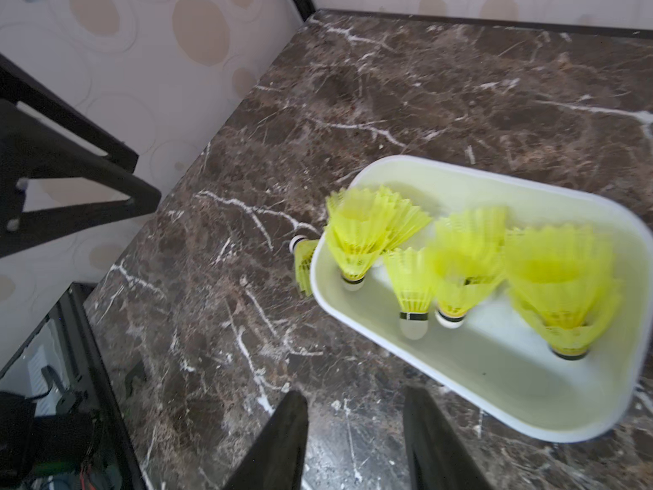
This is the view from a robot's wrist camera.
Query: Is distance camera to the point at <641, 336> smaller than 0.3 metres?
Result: Yes.
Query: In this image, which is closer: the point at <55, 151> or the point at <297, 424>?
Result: The point at <297, 424>.
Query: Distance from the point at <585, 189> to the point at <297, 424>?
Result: Around 0.320 metres.
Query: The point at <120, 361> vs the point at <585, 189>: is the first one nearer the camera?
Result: No.
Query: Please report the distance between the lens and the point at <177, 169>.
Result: Around 0.645 metres.
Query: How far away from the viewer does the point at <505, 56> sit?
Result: Around 0.342 metres.
